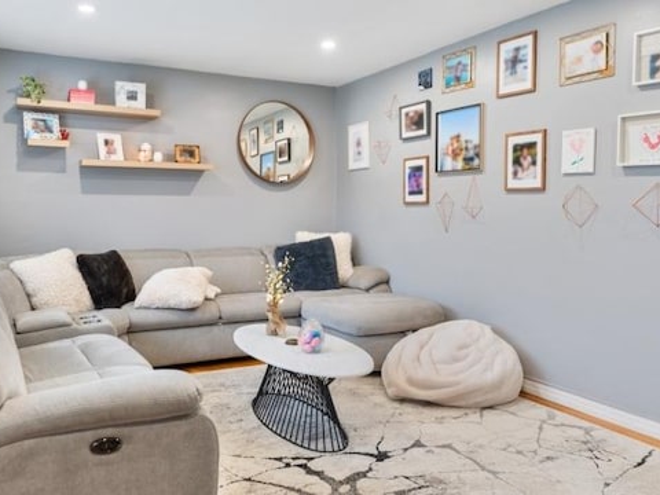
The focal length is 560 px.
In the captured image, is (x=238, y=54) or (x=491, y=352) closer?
(x=491, y=352)

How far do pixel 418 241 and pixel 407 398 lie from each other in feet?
5.16

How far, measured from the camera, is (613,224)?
3.25 metres

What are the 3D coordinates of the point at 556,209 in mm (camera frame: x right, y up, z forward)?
(1385, 233, 3547)

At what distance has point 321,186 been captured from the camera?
565cm

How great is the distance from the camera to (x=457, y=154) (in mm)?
4242

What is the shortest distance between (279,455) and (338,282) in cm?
245

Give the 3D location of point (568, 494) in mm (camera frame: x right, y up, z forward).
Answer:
(980, -1019, 2382)

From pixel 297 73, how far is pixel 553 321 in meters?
3.03

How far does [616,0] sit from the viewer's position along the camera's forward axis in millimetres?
3207

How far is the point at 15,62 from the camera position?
4186 mm

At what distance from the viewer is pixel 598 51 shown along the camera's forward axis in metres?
3.30

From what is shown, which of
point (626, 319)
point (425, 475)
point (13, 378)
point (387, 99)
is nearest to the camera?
point (13, 378)

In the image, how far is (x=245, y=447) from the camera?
269 centimetres

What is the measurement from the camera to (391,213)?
494 centimetres

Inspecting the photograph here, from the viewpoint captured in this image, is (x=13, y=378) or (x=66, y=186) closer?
(x=13, y=378)

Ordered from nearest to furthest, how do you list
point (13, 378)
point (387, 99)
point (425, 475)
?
point (13, 378)
point (425, 475)
point (387, 99)

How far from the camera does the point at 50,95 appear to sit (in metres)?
4.31

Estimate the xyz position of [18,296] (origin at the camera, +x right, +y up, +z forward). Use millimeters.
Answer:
(-1993, -312, 3425)

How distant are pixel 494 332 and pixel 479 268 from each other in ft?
1.50

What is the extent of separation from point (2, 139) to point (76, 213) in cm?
79

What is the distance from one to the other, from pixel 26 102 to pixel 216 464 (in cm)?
349
